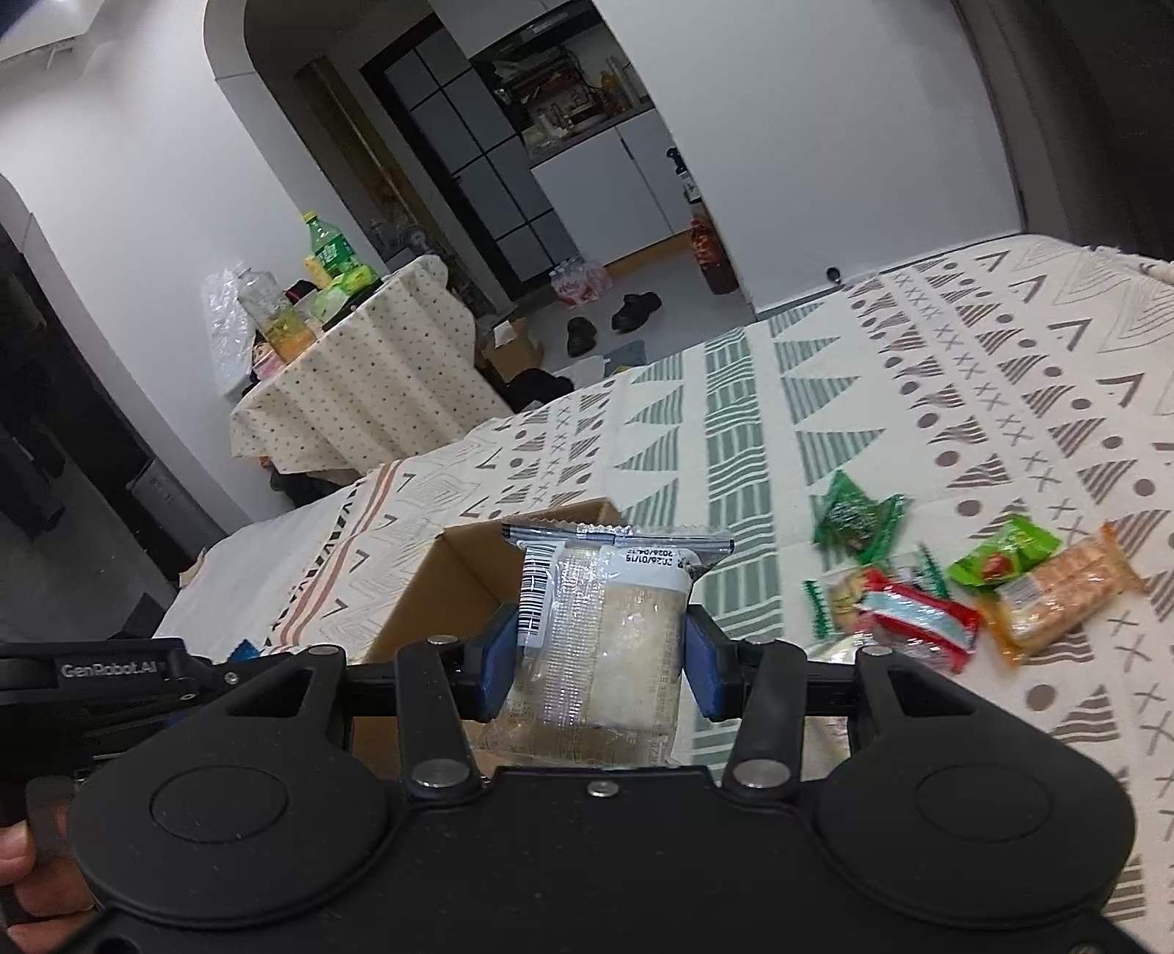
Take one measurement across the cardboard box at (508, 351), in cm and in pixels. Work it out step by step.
Real size ≈ 19.8 cm
Opposite edges: (488, 361), (531, 340)
Size in the image = √((531 − 488)² + (361 − 340)²) = 48 px
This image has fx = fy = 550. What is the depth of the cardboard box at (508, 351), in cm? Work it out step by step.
Distance from the camera = focal length × real size ÷ size in the image = 550 × 19.8 ÷ 48 = 226.9 cm
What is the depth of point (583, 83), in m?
2.427
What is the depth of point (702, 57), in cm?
106.4
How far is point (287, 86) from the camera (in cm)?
228.5
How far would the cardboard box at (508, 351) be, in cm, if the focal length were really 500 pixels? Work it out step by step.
Distance from the camera = focal length × real size ÷ size in the image = 500 × 19.8 ÷ 48 = 206.2 cm
